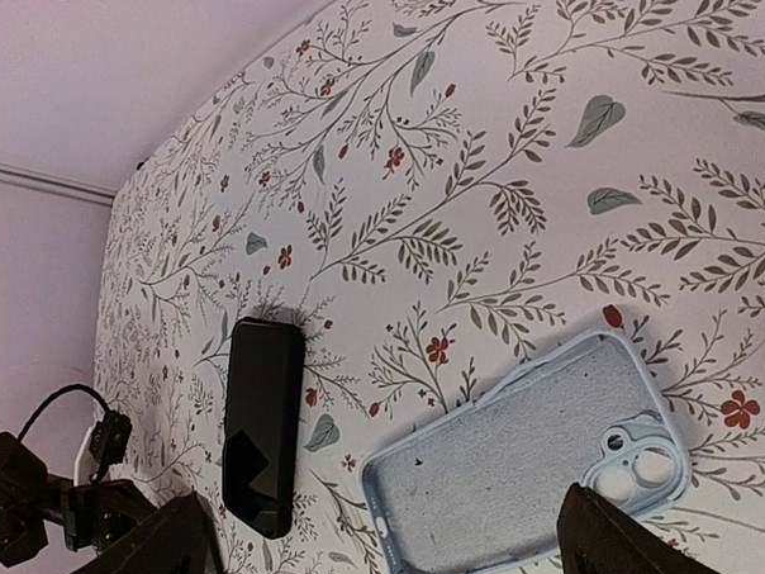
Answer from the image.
(1) With respect to the gripper, is the phone at x=267, y=349 located on the left or on the right? Tell me briefly.
Solution: From what I can see, left.
(2) With 0.34m more along my pointing direction, would I still be short of the phone at x=267, y=349?
Solution: No
(3) Sideways distance, fingertips to the case at x=465, y=494? Tell me briefly.
Solution: Estimate: 0.041m to the right.
(4) camera to the case at x=465, y=494 distance pls
Tell me briefly.
Solution: 0.185m, roughly.
